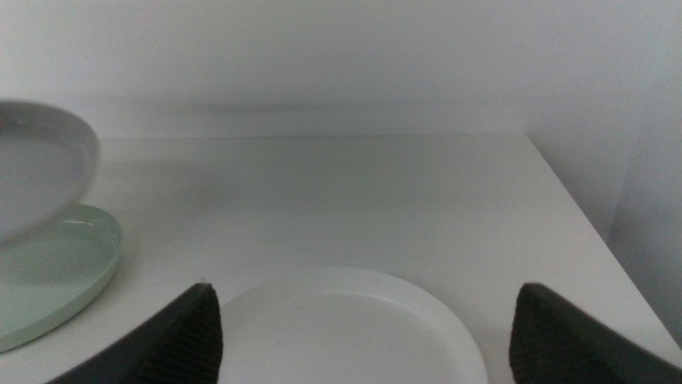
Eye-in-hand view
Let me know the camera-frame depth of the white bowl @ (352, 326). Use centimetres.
About 33.0 centimetres.
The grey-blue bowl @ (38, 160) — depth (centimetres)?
About 46.6 centimetres.
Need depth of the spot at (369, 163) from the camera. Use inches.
About 22.4 inches.
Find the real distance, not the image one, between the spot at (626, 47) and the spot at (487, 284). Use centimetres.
About 38.6 centimetres.
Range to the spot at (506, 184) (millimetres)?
About 516 millimetres.
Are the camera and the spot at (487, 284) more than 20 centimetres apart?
Yes.
